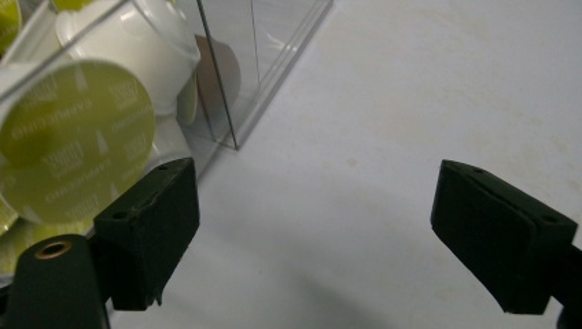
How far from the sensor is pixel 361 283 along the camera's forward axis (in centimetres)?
14.1

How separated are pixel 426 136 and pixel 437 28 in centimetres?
12.4

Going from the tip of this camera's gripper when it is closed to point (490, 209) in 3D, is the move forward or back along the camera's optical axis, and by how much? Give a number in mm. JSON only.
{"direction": "back", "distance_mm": 41}

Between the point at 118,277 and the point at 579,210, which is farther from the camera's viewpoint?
the point at 579,210

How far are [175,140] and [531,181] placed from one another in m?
0.198

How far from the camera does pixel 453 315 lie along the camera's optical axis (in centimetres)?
13.4

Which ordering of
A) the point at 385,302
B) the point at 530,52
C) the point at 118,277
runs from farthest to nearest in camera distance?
1. the point at 530,52
2. the point at 385,302
3. the point at 118,277

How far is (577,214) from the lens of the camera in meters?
0.160

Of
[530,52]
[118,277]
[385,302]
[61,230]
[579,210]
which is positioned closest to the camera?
[118,277]

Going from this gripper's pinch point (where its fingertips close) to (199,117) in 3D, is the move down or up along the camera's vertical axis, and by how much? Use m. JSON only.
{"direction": "up", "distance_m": 0.032}

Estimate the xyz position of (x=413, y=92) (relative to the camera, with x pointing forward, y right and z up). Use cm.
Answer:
(21.1, 8.7, 5.1)

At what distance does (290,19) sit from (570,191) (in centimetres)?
23.1

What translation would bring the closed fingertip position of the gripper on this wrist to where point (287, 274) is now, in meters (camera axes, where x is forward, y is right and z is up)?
(0.031, -0.010, -0.047)

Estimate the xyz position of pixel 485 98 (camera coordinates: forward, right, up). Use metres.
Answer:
(0.208, 0.137, 0.047)

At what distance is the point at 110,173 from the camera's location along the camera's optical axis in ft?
0.340

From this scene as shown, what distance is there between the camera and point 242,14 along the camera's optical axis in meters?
0.264

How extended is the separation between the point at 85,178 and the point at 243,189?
3.31 inches

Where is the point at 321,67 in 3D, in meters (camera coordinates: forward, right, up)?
(0.225, 0.024, 0.073)

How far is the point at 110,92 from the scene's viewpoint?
0.304 feet

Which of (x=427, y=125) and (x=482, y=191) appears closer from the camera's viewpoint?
(x=482, y=191)

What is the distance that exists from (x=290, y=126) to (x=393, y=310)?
4.64 inches

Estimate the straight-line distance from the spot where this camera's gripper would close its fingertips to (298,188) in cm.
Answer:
5.7

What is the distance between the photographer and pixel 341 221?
15.9 cm

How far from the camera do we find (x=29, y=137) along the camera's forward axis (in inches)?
2.97

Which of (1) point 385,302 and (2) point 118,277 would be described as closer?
(2) point 118,277

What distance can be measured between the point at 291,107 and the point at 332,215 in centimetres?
8.2

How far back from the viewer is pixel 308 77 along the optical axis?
0.721 feet
